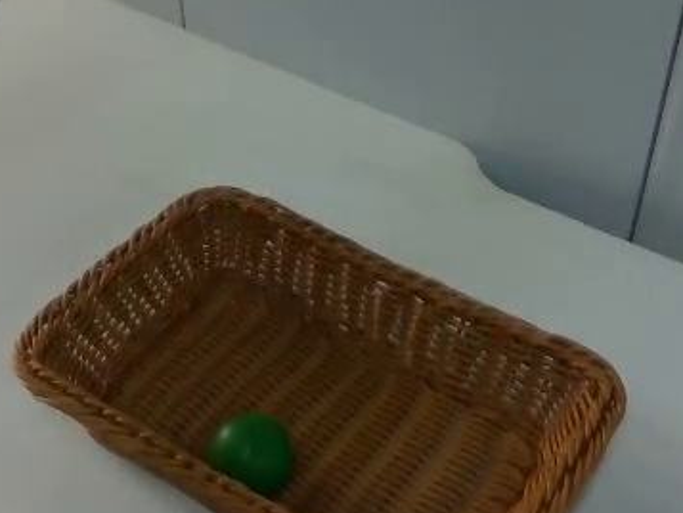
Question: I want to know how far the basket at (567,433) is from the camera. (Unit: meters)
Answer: Maybe 0.618 m.

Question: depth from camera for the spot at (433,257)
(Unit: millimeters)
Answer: Somewhere near 771 mm.

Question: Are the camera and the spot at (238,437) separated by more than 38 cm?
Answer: Yes

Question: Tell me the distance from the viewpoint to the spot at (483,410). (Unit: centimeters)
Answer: 66.3 cm, roughly.

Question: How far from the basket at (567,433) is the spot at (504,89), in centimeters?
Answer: Just about 29.1 cm.

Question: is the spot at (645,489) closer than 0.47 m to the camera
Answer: No

